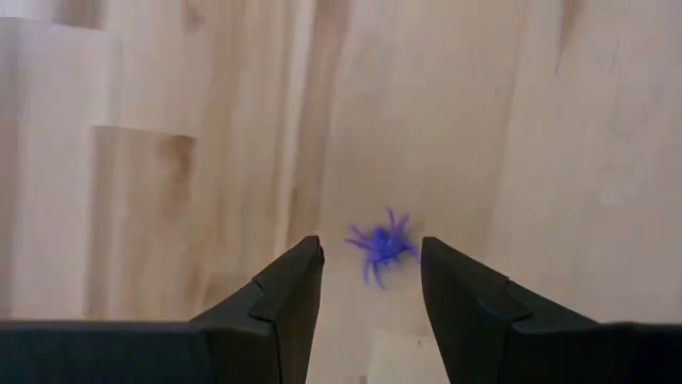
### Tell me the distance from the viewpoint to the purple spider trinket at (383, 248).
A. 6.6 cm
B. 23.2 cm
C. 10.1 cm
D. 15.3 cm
D. 15.3 cm

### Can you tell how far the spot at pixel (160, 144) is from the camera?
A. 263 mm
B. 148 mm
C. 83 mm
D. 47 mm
B. 148 mm

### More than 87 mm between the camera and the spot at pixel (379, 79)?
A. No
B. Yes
B. Yes

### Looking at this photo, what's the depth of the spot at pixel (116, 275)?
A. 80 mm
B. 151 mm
B. 151 mm

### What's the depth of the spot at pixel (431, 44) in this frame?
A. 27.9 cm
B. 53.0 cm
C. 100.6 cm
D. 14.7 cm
D. 14.7 cm

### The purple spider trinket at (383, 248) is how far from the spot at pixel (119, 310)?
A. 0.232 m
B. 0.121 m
B. 0.121 m

